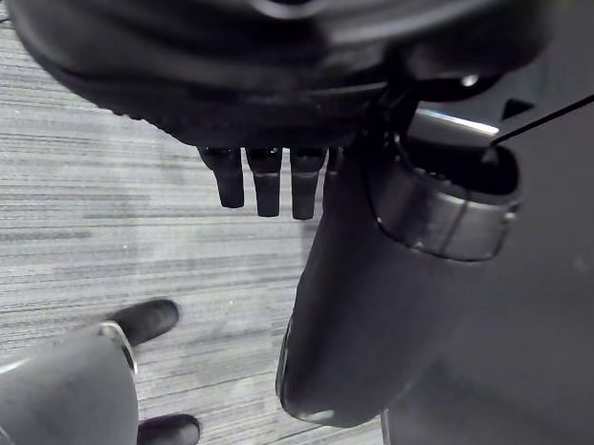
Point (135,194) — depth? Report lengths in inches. Somewhere near 24 in.
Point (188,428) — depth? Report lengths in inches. Somewhere near 21 in.
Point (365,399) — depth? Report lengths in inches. Somewhere near 3 in.
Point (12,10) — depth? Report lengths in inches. Somewhere near 2 in.
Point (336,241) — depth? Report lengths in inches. Somewhere near 3 in.
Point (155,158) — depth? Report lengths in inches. Somewhere near 25 in.
